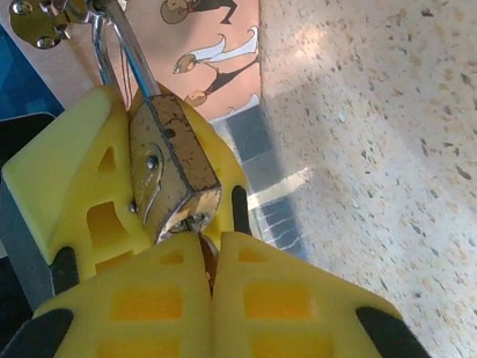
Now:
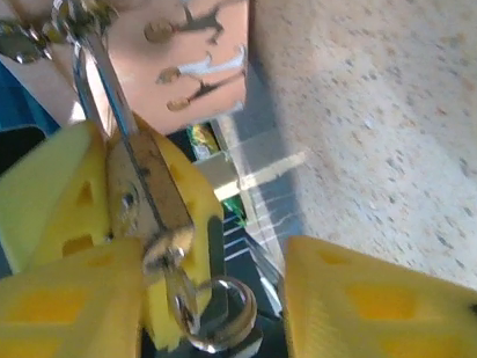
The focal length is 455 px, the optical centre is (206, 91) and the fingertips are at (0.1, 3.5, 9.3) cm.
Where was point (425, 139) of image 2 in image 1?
[389, 124]
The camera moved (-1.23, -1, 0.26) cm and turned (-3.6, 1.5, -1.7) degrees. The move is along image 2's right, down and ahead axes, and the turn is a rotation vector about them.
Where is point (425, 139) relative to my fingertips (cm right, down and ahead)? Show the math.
In image 1: (389, 124)
Lens distortion: small
Corrected for the turn = (389, 124) rotated by (3.6, -1.5, 1.7) degrees = (374, 100)
Parallax in x = 374 - 425 = -51 px
Pixels from centre = 374 - 206 = 168 px
Depth = (focal length * move right - pixels from centre * move ahead) / parallax = (455 * (-1.23) - 168 * 0.26) / (-51) = (-559.65 - 43.68) / (-51) = -603.33 / (-51) = 11.8 cm
Right of the camera = (x - centre x) * depth / focal length = (425 - 206) * 11.8 / 455 = 5.7 cm
Down from the camera = (y - centre y) * depth / focal length = (139 - 91) * 11.8 / 455 = 1.2 cm
From the fingertips = (right, down, depth) - fingertips = (5.7, 1.2, 11.8) - (0.1, 3.5, 9.3) = (5.6, -2.3, 2.5) cm
Between the fingers? no
